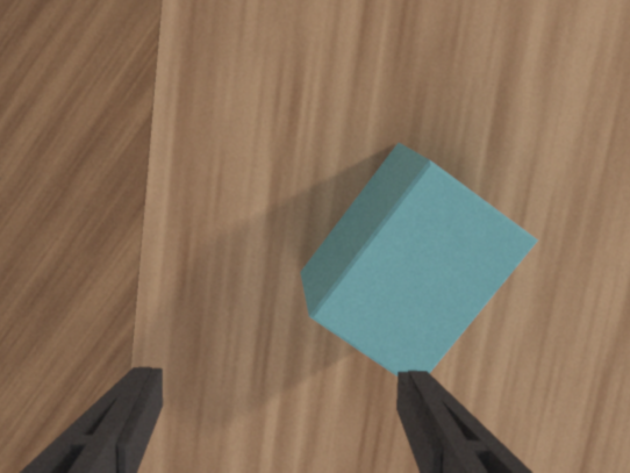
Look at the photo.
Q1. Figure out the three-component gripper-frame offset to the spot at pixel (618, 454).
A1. To bring the fingertips to the spot at pixel (618, 454), the gripper must move 13.8 centimetres to the right, 9.4 centimetres down and 14.4 centimetres forward.

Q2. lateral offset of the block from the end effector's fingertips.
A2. Centering the tool tip on the block calls for a sideways translation of 4.0 centimetres to the right.

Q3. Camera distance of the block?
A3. The picture puts the block at a depth of 20.4 centimetres.

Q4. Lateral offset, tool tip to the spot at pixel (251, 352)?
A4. The side offset from the fingertips to the spot at pixel (251, 352) works out to 1.1 centimetres to the left.

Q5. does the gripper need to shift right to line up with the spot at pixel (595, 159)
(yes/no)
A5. Yes

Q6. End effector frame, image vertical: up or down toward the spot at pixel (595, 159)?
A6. In the camera picture, the jaws need to travel toward the spot at pixel (595, 159) by going up.

